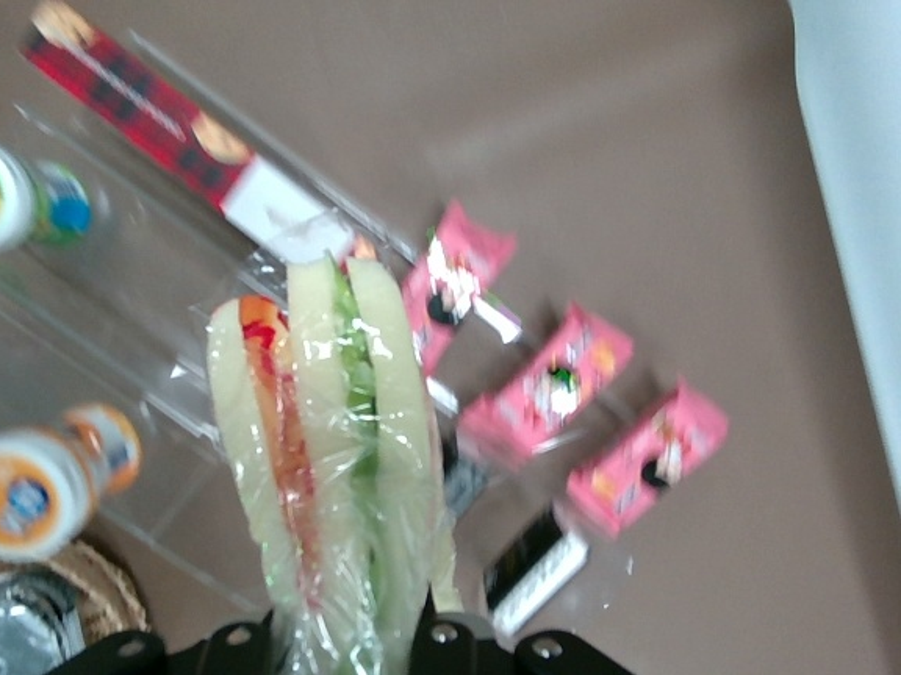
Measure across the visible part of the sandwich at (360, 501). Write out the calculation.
Physical size ≈ 4.7 cm
Edges: (249, 521), (443, 487)
Apparent size = √((443 − 249)² + (521 − 487)²) = 197 px
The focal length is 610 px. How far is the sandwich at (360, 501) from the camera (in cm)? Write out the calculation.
Depth = focal length × physical size / apparent size = 610 × 4.7 / 197 = 14.6 cm
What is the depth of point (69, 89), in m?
0.351
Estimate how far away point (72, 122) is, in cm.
45.5
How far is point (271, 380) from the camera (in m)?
0.157
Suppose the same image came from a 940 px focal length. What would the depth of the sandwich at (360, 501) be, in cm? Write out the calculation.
Depth = focal length × physical size / apparent size = 940 × 4.7 / 197 = 22.4 cm
